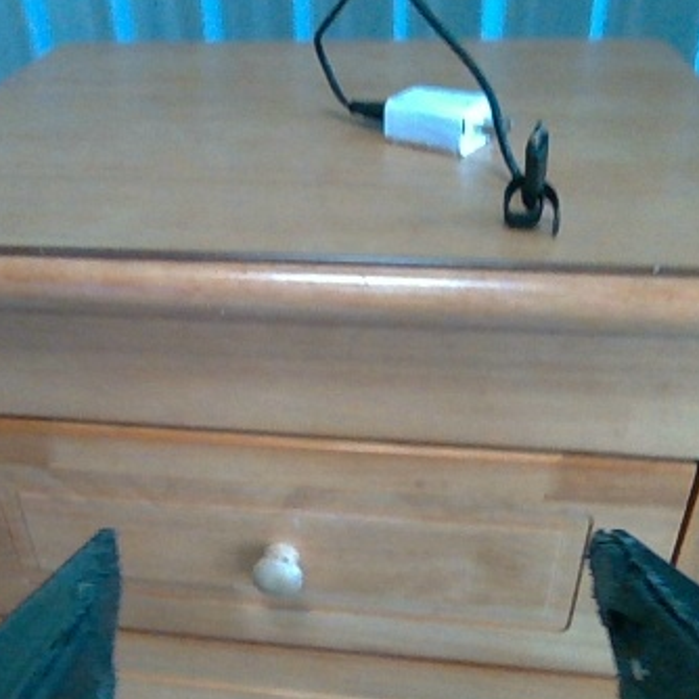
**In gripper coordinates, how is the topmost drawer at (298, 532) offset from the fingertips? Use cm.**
right: 0.1 centimeters / down: 20.7 centimeters / forward: 23.7 centimeters

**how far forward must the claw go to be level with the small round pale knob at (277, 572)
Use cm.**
approximately 22.1 centimeters

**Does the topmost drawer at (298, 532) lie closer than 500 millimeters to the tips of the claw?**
yes

